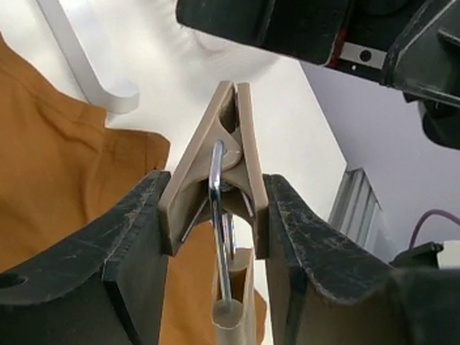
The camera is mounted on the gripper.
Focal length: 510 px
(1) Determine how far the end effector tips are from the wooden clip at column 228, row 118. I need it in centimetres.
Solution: 1.9 centimeters, roughly.
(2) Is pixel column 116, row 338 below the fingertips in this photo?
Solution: Yes.
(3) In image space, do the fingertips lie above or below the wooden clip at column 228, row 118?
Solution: In the photo, the fingertips are below the wooden clip at column 228, row 118.
